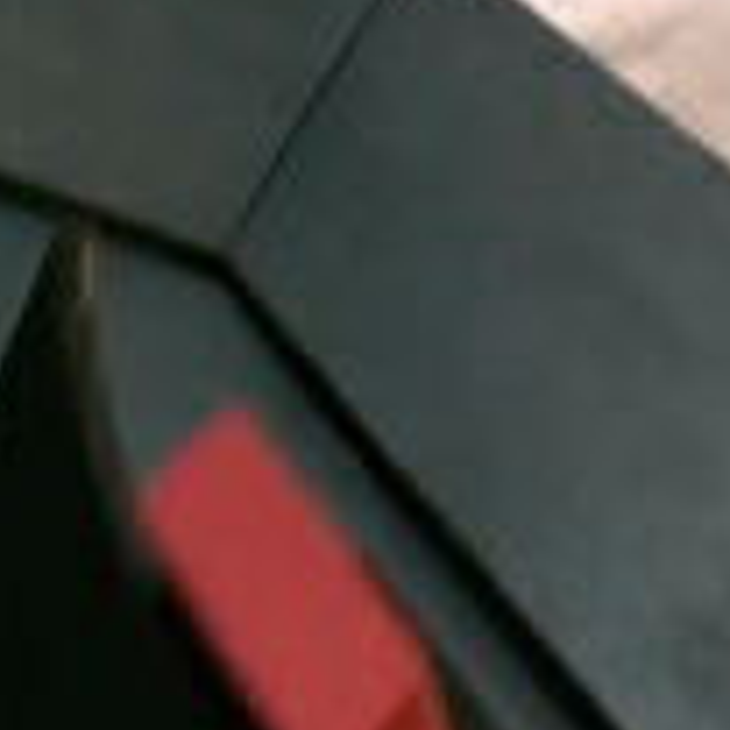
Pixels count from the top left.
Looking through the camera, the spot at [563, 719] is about 35 cm away.
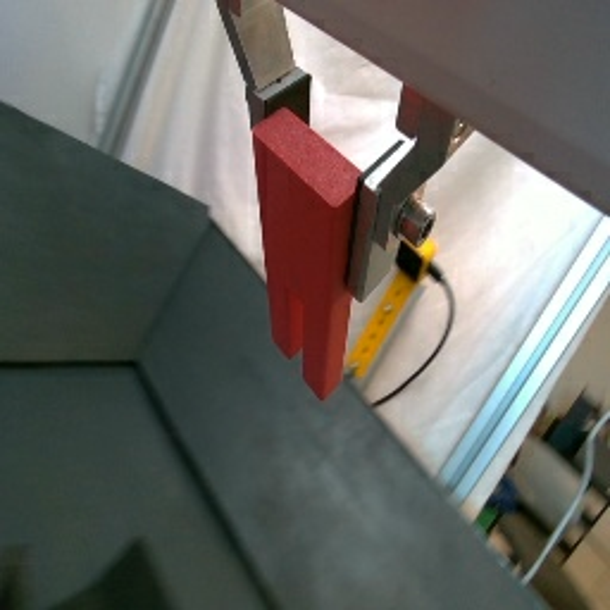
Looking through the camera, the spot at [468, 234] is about 53 cm away.
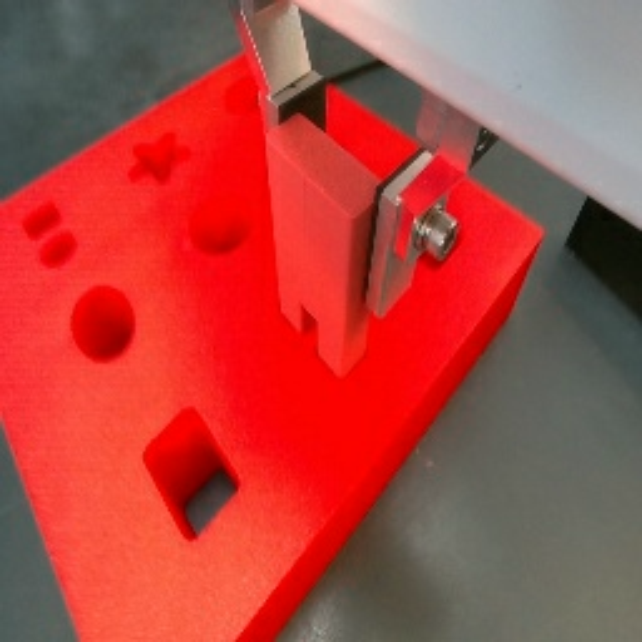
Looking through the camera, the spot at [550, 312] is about 23 cm away.
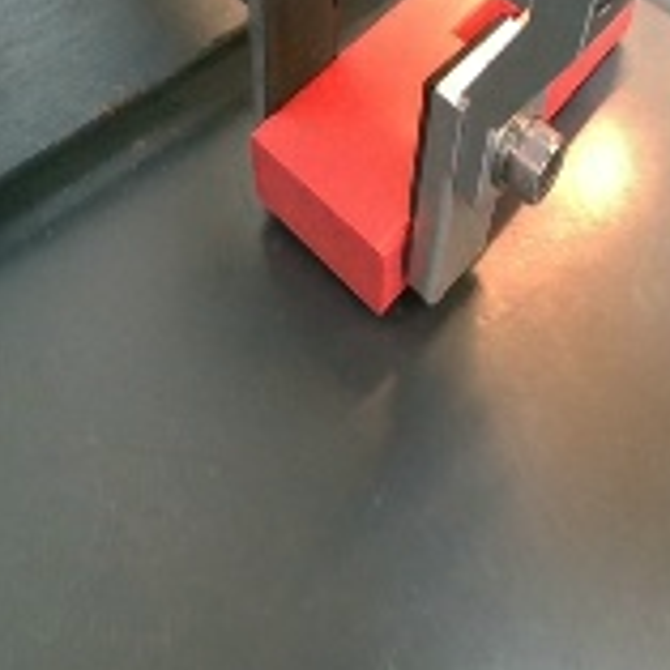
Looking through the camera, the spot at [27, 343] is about 14 cm away.
